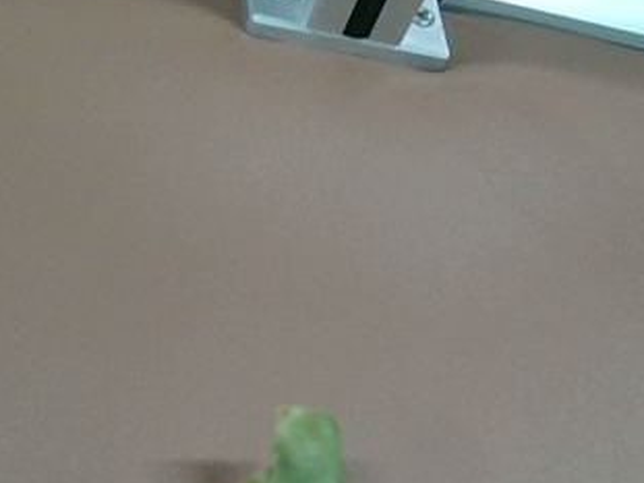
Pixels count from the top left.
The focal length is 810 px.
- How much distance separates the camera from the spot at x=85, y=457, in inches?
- The camera is 7.6 inches from the spot at x=85, y=457.
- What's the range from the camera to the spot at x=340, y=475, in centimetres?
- Approximately 17.6 centimetres.
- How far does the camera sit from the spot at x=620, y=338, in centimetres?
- 27.5 centimetres or so.
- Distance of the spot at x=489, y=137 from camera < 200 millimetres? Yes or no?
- No.
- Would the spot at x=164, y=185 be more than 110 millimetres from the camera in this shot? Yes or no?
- Yes.
